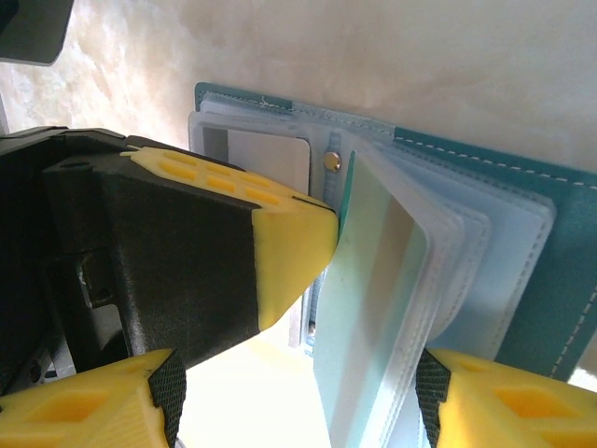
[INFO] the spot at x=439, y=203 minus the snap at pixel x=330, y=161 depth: -1.4 in
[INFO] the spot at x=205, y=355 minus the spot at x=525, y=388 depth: 1.1 in
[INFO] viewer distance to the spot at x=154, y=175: 3.4 in
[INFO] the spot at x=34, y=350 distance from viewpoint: 3.4 in
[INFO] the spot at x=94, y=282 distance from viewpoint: 3.4 in
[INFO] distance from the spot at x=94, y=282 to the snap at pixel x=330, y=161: 3.0 in
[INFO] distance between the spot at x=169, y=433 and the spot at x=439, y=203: 3.3 in
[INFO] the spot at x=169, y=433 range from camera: 3.3 in
